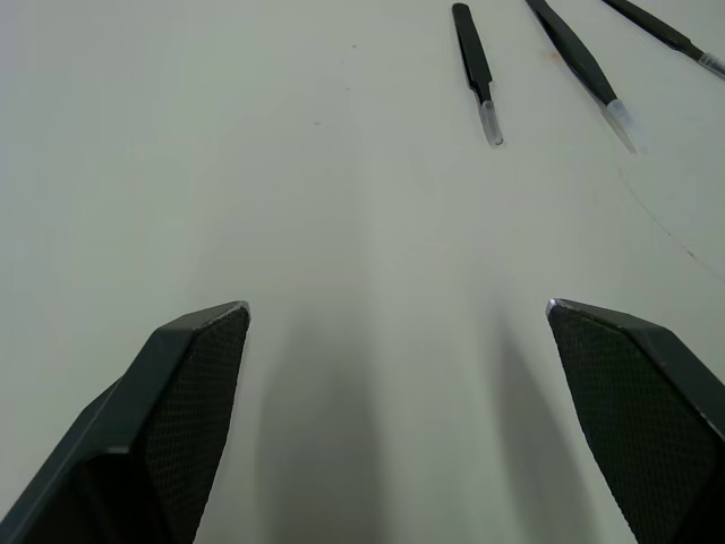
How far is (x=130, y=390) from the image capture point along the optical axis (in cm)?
6.1

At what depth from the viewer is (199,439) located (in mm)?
72

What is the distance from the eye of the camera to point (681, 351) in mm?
67

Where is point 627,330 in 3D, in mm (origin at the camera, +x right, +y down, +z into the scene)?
(44, 10, 72)

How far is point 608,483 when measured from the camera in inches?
3.03

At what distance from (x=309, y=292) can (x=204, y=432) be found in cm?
5.4

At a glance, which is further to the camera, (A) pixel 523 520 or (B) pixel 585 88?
(B) pixel 585 88

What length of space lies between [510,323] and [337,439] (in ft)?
0.182

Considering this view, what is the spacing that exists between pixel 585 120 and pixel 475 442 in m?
0.136

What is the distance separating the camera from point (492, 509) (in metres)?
0.097

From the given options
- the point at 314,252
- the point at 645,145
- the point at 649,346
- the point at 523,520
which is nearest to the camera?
the point at 649,346

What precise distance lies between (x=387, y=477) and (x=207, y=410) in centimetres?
4.6

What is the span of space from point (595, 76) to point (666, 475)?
0.567ft

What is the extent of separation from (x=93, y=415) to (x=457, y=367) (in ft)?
0.268

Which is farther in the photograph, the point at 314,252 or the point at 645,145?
the point at 645,145

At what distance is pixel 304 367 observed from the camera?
11.1 centimetres

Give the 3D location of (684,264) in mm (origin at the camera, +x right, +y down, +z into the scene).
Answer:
(102, -2, 137)

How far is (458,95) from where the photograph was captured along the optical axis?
0.175m

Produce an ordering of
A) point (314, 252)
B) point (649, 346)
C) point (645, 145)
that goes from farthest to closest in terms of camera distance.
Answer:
point (645, 145) → point (314, 252) → point (649, 346)

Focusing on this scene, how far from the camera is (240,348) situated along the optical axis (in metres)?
0.093

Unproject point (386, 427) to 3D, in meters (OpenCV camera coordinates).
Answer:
(0.006, 0.038, 0.106)

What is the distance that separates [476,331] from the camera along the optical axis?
0.119 m
